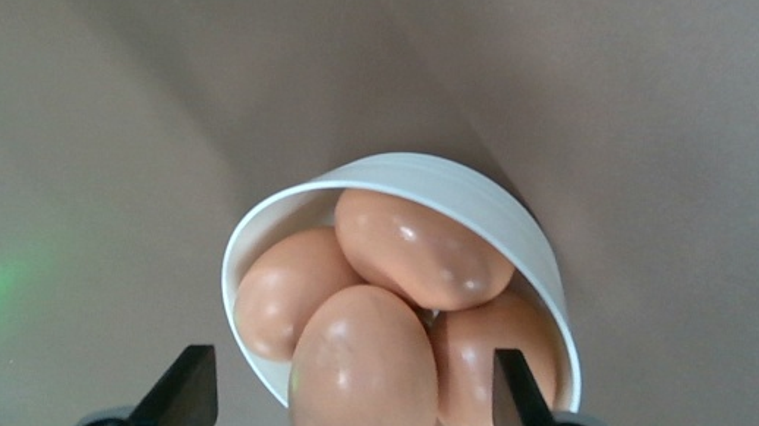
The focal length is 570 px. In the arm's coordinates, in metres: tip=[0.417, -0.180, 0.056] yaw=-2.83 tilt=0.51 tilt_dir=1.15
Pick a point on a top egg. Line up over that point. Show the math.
Top egg: at (365, 387)
Where the gripper would land: (358, 368)
Gap right in the image ≈ 0.006 m
Gap up in the image ≈ 0.004 m
Image right, in the arm's axes = (cos(yaw), sin(yaw)) = (cos(-2.83), sin(-2.83)) = (-0.952, -0.307)
Image up, in the arm's axes = (-sin(yaw), cos(yaw)) = (0.307, -0.952)
Move = gap right · image right + gap up · image up = 0.006 · (-0.952, -0.307) + 0.004 · (0.307, -0.952) = (-0.004, -0.006) m
Target = tip + move = (0.417, -0.180) + (-0.004, -0.006) = (0.413, -0.186) m
Length of the move = √((-0.004)² + (-0.006)²) = 0.007 m
Lined up before the move (within 0.02 m)? 0.007 < 0.02, so yes
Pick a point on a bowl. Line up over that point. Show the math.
Bowl: at (408, 176)
Where the gripper would land: (358, 368)
Gap right in the image ≈ 0.004 m
Gap up in the image ≈ 0.047 m
Image right, in the arm's axes = (cos(yaw), sin(yaw)) = (cos(-2.83), sin(-2.83)) = (-0.952, -0.307)
Image up, in the arm's axes = (-sin(yaw), cos(yaw)) = (0.307, -0.952)
Move = gap right · image right + gap up · image up = 0.004 · (-0.952, -0.307) + 0.047 · (0.307, -0.952) = (0.011, -0.046) m
Target = tip + move = (0.417, -0.180) + (0.011, -0.046) = (0.428, -0.226) m
Length of the move = √(0.011² + (-0.046)²) = 0.047 m
Lined up before the move (within 0.02 m)? 0.047 ≥ 0.02, so no
